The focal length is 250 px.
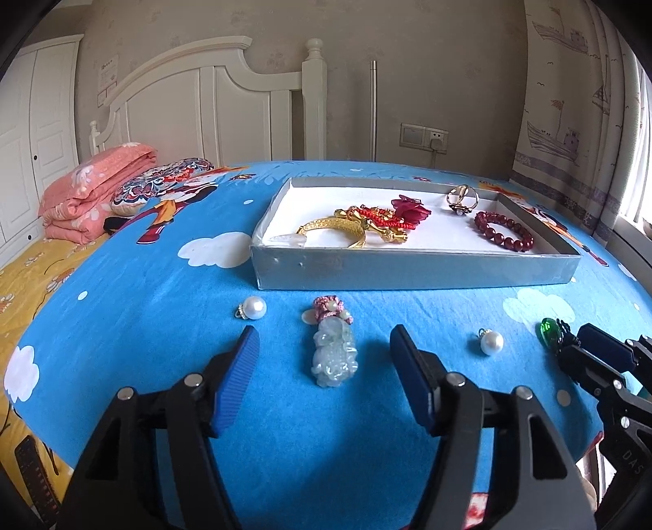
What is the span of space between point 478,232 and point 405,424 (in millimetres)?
221

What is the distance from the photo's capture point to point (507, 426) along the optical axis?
53mm

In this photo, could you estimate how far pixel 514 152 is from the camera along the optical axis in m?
0.67

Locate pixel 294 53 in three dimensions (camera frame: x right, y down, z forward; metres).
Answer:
(-0.111, -0.775, 0.654)

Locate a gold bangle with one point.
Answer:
(334, 224)

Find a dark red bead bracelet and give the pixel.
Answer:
(503, 230)

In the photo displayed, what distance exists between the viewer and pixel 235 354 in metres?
0.09

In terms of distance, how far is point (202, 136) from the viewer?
84.8 cm

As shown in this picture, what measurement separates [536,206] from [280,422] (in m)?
0.57

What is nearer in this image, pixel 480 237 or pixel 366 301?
pixel 366 301

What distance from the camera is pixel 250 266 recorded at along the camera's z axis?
186mm

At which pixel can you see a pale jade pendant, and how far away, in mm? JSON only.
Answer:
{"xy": [334, 354], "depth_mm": 108}

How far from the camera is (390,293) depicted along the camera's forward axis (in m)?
0.16

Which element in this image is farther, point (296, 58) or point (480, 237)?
point (296, 58)

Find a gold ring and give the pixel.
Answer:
(462, 198)

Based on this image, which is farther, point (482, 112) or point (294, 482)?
point (482, 112)

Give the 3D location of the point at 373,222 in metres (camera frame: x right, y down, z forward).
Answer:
(0.039, -0.037, 0.199)

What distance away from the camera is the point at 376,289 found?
0.525 feet

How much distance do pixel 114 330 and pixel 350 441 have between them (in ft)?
0.52

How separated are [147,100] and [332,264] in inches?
52.07

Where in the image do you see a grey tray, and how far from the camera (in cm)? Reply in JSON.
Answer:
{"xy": [407, 275], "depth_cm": 15.3}

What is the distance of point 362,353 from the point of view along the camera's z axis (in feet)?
0.40
